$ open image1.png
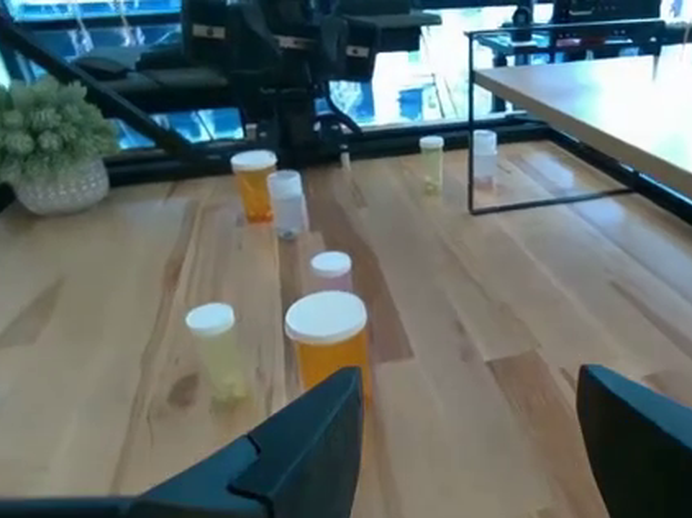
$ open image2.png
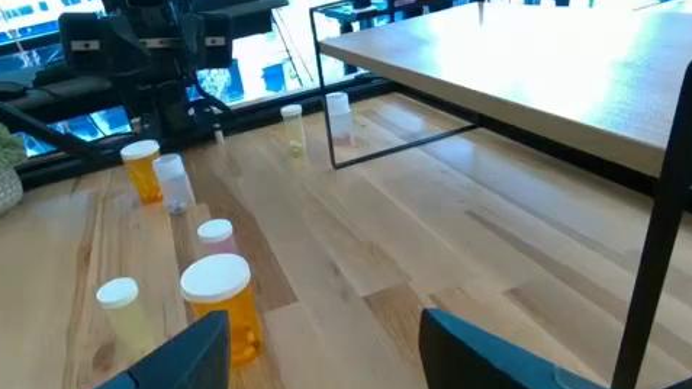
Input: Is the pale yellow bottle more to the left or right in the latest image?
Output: Left.
